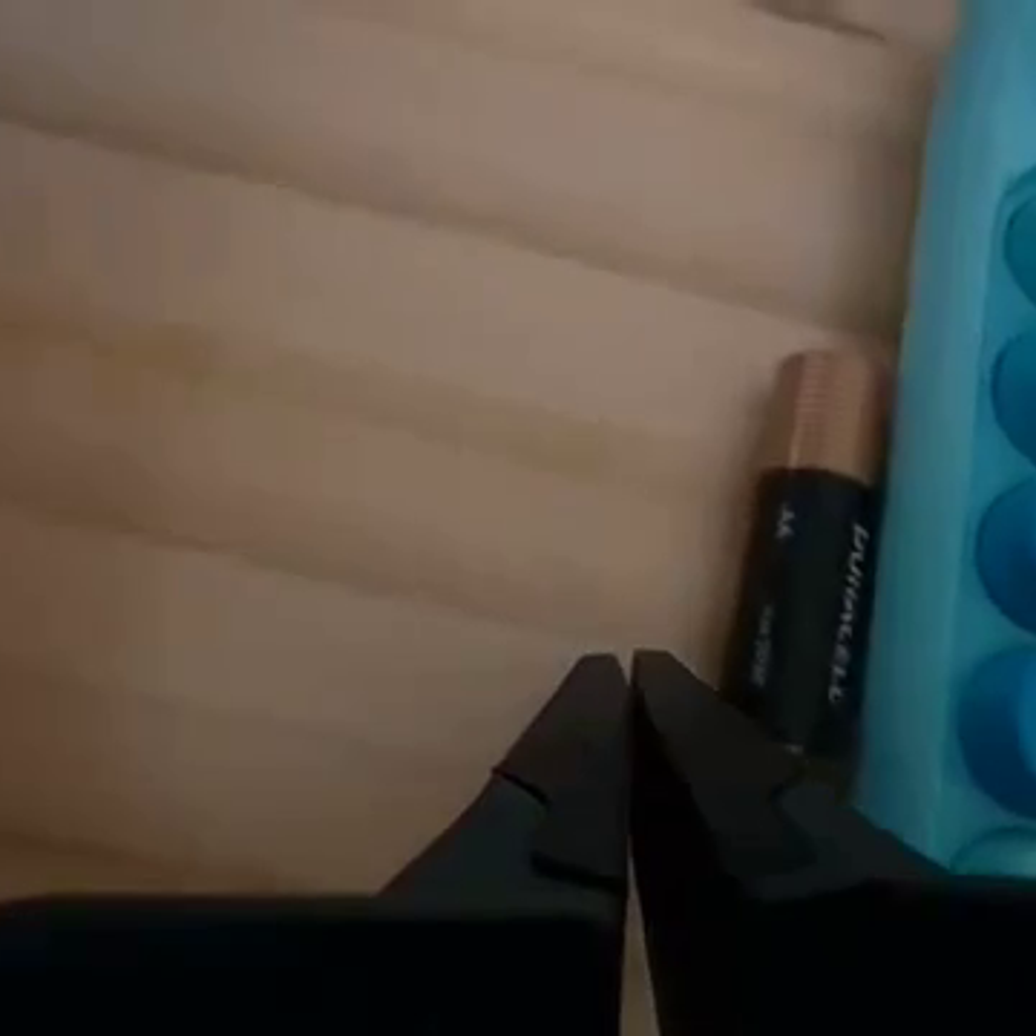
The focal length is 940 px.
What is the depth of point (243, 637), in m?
0.111
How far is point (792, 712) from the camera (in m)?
0.105
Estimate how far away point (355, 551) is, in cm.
11.4
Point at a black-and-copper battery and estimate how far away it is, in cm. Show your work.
Position in the image: (810, 562)
Opposite edges: (750, 544), (873, 559)
Span in the image = √((873 − 750)² + (559 − 544)²) = 124 px
Physical span ≈ 1.4 cm
Distance from the camera = focal length × physical span ÷ span in the image = 940 × 1.4 ÷ 124 = 10.6 cm
